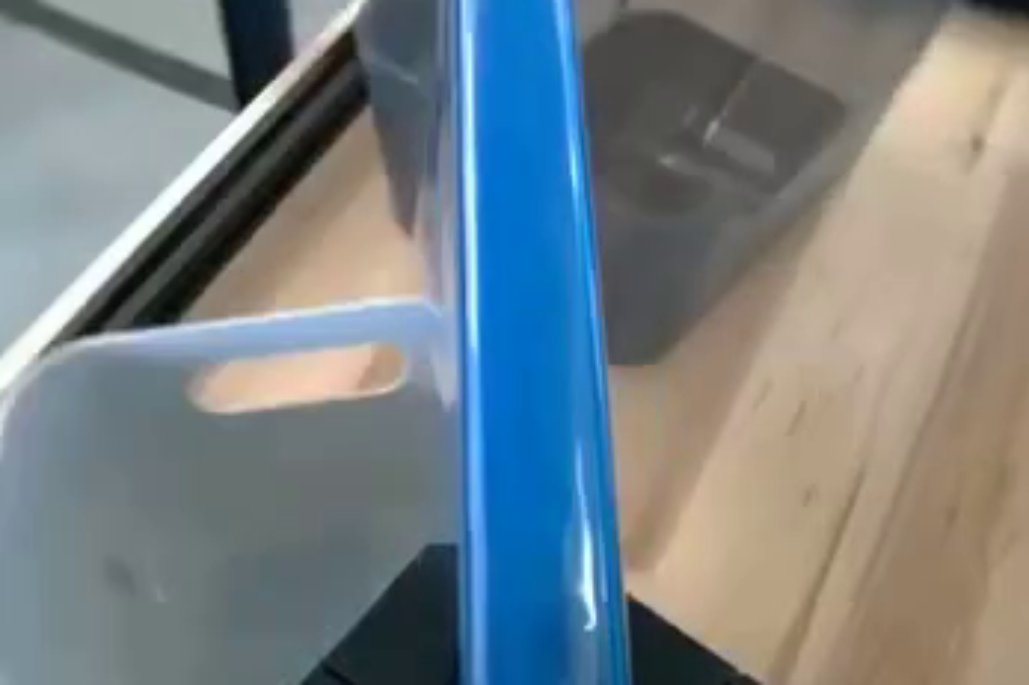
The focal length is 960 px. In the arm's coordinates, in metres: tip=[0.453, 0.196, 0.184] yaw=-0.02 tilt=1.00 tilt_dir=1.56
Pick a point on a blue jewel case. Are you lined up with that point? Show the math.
Blue jewel case: pixel (514, 336)
Where the gripper would land, going straight down: (514, 599)
Gap right in the image ≈ -0.001 m
Gap up in the image ≈ 0.009 m
Image right, in the arm's axes = (cos(yaw), sin(yaw)) = (cos(-0.02), sin(-0.02)) = (1.000, -0.020)
Image up, in the arm's axes = (-sin(yaw), cos(yaw)) = (0.020, 1.000)
Move = gap right · image right + gap up · image up = -0.001 · (1.000, -0.020) + 0.009 · (0.020, 1.000) = (-0.001, 0.009) m
New position = tip + move = (0.453, 0.196) + (-0.001, 0.009) = (0.452, 0.205) m
Length of the move = √((-0.001)² + 0.009²) = 0.009 m
Lined up (within 0.02 m)? 0.009 < 0.02, so yes
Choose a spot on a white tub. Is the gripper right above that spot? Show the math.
White tub: pixel (167, 558)
Where the gripper would land, going straight down: (514, 599)
Gap right in the image ≈ -0.092 m
Gap up in the image ≈ 0.094 m
Image right, in the arm's axes = (cos(yaw), sin(yaw)) = (cos(-0.02), sin(-0.02)) = (1.000, -0.020)
Image up, in the arm's axes = (-sin(yaw), cos(yaw)) = (0.020, 1.000)
Move = gap right · image right + gap up · image up = -0.092 · (1.000, -0.020) + 0.094 · (0.020, 1.000) = (-0.090, 0.096) m
New position = tip + move = (0.453, 0.196) + (-0.090, 0.096) = (0.363, 0.292) m
Length of the move = √((-0.090)² + 0.096²) = 0.132 m
Lined up (within 0.02 m)? 0.132 ≥ 0.02, so no
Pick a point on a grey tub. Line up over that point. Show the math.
Grey tub: pixel (716, 143)
Where the gripper would land, going straight down: (514, 599)
Gap right in the image ≈ 0.103 m
Gap up in the image ≈ 0.275 m
Image right, in the arm's axes = (cos(yaw), sin(yaw)) = (cos(-0.02), sin(-0.02)) = (1.000, -0.020)
Image up, in the arm's axes = (-sin(yaw), cos(yaw)) = (0.020, 1.000)
Move = gap right · image right + gap up · image up = 0.103 · (1.000, -0.020) + 0.275 · (0.020, 1.000) = (0.108, 0.273) m
New position = tip + move = (0.453, 0.196) + (0.108, 0.273) = (0.561, 0.469) m
Length of the move = √(0.108² + 0.273²) = 0.294 m
Already lined up (within 0.02 m)? 0.294 ≥ 0.02, so no
